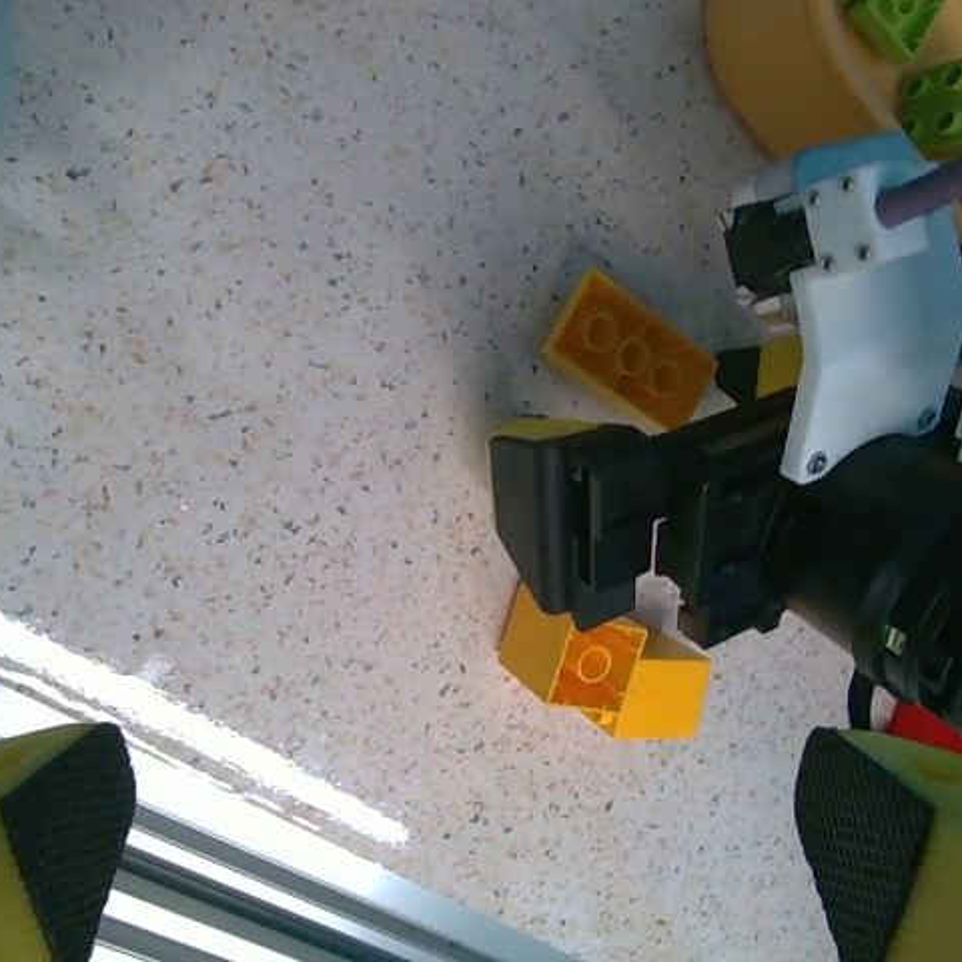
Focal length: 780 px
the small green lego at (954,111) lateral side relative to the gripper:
right
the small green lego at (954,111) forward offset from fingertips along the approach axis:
26.2 centimeters
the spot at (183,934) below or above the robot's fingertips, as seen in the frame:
below
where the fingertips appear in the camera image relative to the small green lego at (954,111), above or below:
below
